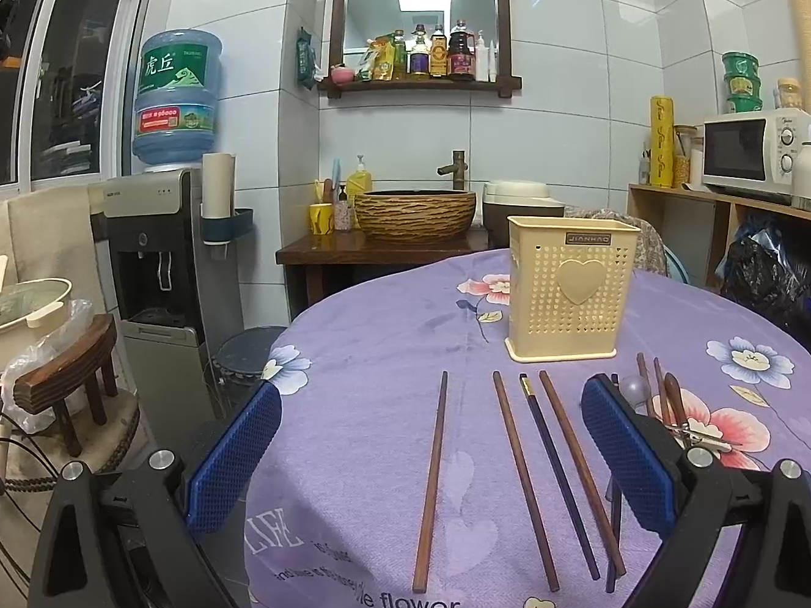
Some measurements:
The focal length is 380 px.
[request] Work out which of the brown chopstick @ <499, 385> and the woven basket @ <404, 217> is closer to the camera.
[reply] brown chopstick
